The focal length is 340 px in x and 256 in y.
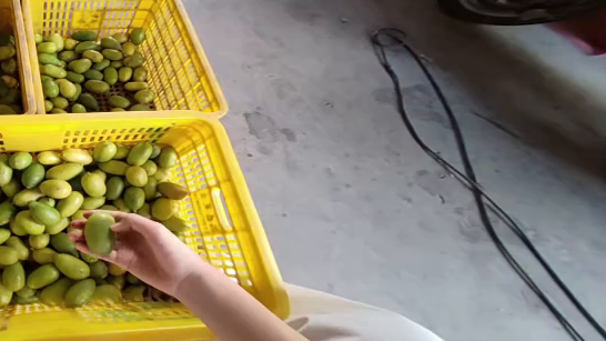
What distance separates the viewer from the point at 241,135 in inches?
39.40

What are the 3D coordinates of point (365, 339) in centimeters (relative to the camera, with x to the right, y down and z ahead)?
(4.2, 18.7, 40.4)

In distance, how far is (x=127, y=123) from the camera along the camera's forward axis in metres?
0.545

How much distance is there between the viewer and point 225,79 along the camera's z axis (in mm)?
1054

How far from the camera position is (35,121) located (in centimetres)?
45.6

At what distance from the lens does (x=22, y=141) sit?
1.578 ft

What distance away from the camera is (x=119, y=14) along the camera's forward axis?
79.4cm

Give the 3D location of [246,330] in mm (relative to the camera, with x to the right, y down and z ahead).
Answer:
(-38, 174, 336)

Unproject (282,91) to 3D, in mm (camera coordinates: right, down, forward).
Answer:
(-28, -293, 1149)

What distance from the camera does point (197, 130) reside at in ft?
2.022

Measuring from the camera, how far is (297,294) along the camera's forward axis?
571 millimetres

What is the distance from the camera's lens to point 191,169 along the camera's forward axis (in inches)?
26.43
